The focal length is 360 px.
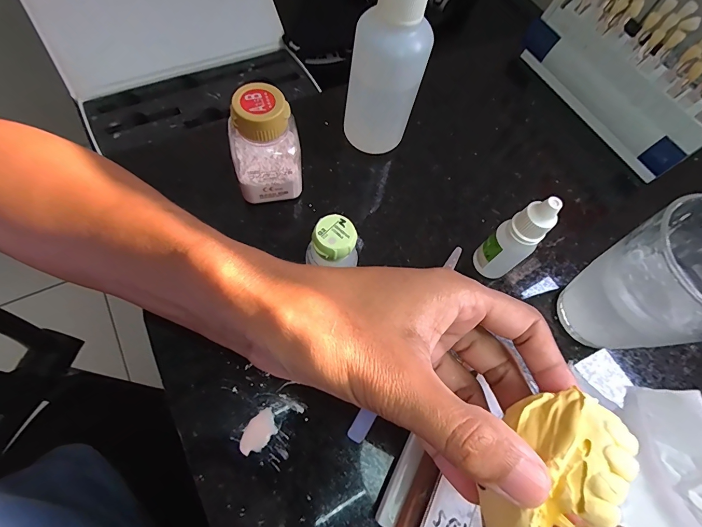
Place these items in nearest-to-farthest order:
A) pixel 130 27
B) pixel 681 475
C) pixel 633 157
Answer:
pixel 681 475
pixel 633 157
pixel 130 27

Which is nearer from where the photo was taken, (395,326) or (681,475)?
(395,326)

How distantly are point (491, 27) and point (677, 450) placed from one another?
61.5 cm

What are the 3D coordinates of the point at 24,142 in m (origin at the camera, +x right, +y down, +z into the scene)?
(-0.179, -0.066, 0.197)

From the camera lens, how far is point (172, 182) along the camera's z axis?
27.3 centimetres

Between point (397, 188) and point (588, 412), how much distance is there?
0.19m

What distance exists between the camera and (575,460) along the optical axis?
0.375ft

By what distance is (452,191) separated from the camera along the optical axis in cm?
27.9

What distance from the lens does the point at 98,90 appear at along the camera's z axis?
1.100ft

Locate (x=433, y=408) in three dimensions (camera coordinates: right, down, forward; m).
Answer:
(0.026, 0.046, 0.114)

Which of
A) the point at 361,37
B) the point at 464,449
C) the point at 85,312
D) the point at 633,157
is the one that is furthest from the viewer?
the point at 85,312

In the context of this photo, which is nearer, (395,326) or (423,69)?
(395,326)

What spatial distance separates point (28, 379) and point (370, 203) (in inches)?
17.64

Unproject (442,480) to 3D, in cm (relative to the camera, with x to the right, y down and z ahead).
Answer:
(4.4, 10.5, 17.4)

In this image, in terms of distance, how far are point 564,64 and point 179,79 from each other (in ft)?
1.21

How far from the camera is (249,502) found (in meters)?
0.18

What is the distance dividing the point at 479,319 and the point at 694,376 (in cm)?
19.3

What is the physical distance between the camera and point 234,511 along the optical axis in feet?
0.59

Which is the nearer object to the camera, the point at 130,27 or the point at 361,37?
the point at 361,37

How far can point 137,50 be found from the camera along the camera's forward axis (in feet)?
1.49

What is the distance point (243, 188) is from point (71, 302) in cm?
110.2

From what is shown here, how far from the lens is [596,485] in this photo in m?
0.11

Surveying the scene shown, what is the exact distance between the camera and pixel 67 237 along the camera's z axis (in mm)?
179
